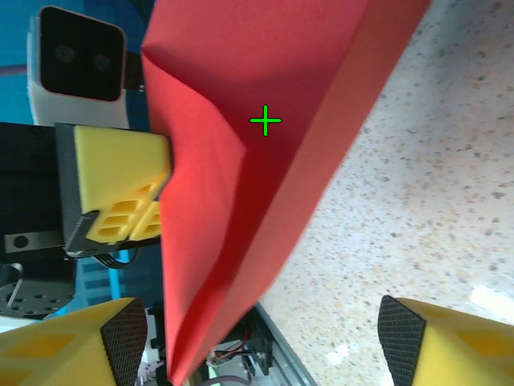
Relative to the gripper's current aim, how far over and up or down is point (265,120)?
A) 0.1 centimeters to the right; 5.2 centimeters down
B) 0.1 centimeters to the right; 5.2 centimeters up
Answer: B
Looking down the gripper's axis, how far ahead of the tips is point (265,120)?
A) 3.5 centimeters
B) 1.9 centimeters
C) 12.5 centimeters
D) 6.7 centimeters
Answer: B
